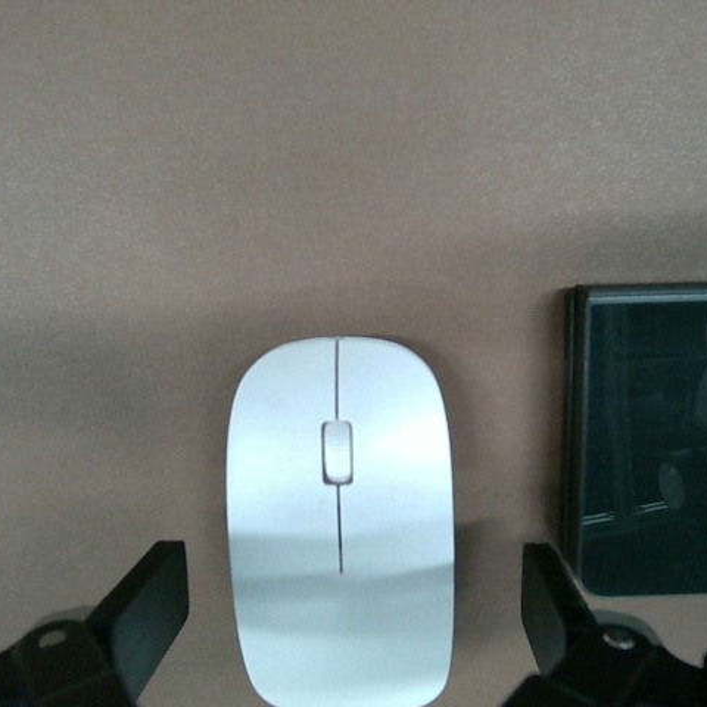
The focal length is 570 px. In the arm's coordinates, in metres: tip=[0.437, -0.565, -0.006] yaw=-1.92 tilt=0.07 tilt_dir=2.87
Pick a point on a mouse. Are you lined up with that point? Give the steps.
Mouse: pixel (342, 508)
Where the gripper would land: (354, 575)
Error right in the picture ≈ -0.001 m
Error up in the picture ≈ 0.029 m
Picture right, in the arm's axes = (cos(yaw), sin(yaw)) = (cos(-1.92), sin(-1.92)) = (-0.342, -0.940)
Picture up, in the arm's axes = (-sin(yaw), cos(yaw)) = (0.940, -0.342)
Move = error right × picture right + error up × picture up = -0.001 × (-0.342, -0.940) + 0.029 × (0.940, -0.342) = (0.028, -0.009) m
New position = tip + move = (0.437, -0.565) + (0.028, -0.009) = (0.465, -0.574) m
Length of the move = √(0.028² + (-0.009)²) = 0.029 m
Lined up (within 0.02 m)? 0.029 ≥ 0.02, so no
